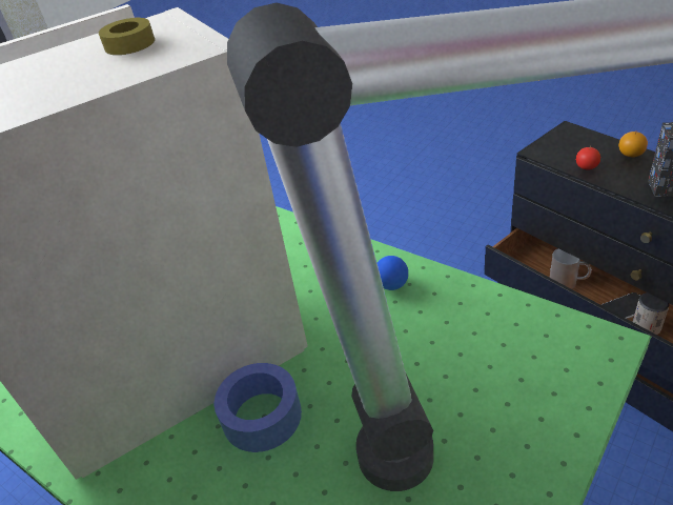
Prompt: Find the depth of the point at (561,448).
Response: ~76.9 cm

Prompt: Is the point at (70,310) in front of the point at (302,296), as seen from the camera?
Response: Yes

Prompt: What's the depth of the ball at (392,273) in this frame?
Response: ~97.7 cm

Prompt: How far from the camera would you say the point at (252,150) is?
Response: ~70.6 cm

